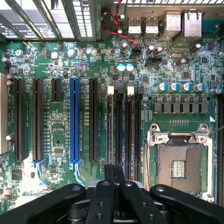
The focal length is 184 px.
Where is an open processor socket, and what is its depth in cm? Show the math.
Pixel: (179, 163)
Edge pixels: (155, 162), (212, 161)
Size in the image = sqrt((212 - 155)^2 + (162 - 161)^2) = 57 px
Actual size: about 6.5 cm
Depth = focal length * actual size / size in the image = 184 * 6.5 / 57 = 21.0 cm
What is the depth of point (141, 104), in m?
0.20
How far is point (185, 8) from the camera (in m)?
0.17
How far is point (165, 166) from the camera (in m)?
0.20
